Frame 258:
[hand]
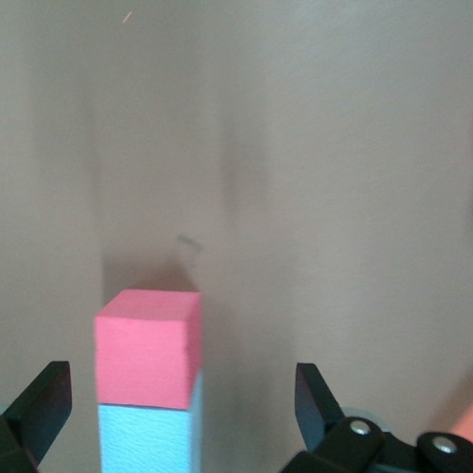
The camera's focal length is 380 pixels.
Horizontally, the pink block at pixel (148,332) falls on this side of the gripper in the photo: left
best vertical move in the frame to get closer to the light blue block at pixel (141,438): down
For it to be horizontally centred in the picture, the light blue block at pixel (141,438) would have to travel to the right.
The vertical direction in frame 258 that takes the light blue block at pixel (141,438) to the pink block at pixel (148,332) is up.
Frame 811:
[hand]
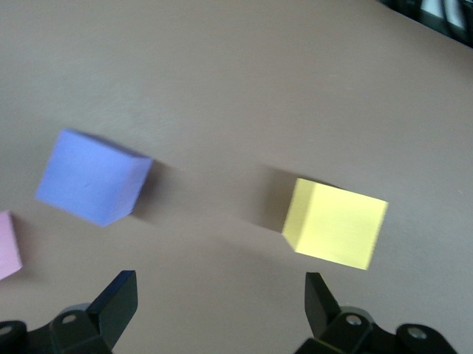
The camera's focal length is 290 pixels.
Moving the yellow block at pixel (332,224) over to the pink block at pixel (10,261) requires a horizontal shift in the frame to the left.
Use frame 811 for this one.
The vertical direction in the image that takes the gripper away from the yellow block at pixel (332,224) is down.
